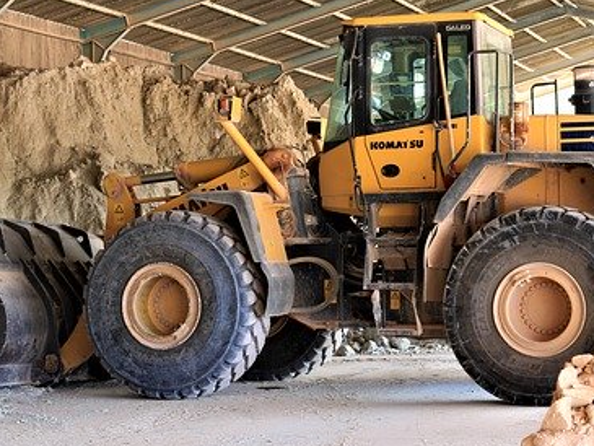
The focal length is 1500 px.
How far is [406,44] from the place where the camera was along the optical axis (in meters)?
12.1

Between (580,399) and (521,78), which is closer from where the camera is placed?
(580,399)

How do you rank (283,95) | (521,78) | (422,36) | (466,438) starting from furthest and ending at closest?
(521,78) > (283,95) > (422,36) > (466,438)

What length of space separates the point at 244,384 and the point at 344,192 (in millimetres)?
2180

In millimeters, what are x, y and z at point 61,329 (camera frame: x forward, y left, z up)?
(13034, 2033, -918)

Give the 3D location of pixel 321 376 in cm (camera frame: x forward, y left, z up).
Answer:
(1436, -23, -147)

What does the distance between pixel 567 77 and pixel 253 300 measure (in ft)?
107

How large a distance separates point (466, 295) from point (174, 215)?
2.63 m

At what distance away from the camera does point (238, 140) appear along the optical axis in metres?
13.1

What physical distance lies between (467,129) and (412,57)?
0.74 metres

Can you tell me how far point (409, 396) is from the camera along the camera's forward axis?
12.4m

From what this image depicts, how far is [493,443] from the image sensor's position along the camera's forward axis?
30.5 ft

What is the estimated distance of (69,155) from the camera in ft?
57.7

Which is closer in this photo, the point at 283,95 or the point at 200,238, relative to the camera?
the point at 200,238

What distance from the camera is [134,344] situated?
1231 centimetres

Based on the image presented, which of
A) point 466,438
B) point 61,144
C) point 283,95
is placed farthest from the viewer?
point 283,95

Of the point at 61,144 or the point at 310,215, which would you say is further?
the point at 61,144

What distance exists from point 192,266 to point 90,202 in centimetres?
501

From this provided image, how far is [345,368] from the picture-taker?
1530 centimetres

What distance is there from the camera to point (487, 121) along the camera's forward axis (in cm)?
1207

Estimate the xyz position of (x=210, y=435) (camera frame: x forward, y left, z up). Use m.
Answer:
(10.02, 0.57, -1.41)

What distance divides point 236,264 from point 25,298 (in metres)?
1.80

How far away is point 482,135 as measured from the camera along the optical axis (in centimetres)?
1202
